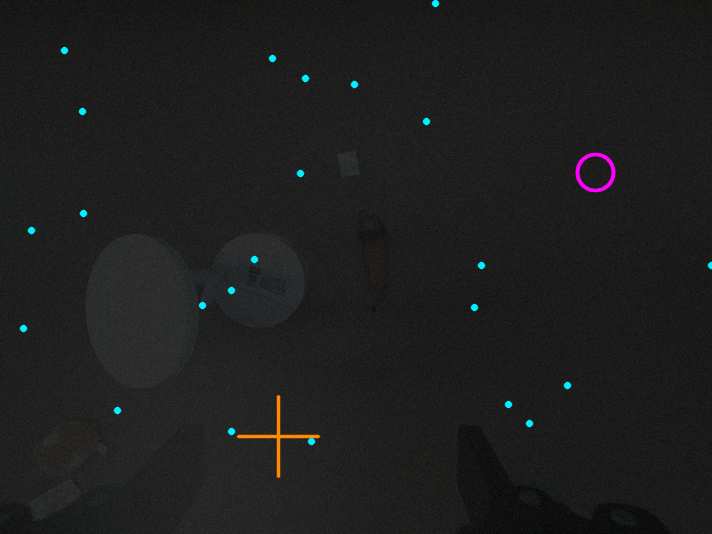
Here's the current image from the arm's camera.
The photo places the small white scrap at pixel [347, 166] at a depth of 0.54 m.
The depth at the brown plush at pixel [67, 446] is 0.57 m.
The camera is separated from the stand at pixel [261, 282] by 0.53 m.
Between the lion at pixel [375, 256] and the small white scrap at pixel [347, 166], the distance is 0.12 m.
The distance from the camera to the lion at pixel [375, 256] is 0.50 m.
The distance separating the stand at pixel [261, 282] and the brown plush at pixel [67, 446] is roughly 0.35 m.
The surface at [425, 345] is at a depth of 0.56 m.
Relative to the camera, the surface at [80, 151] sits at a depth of 0.55 m.
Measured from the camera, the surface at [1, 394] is 0.60 m away.
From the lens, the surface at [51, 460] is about 0.57 m away.
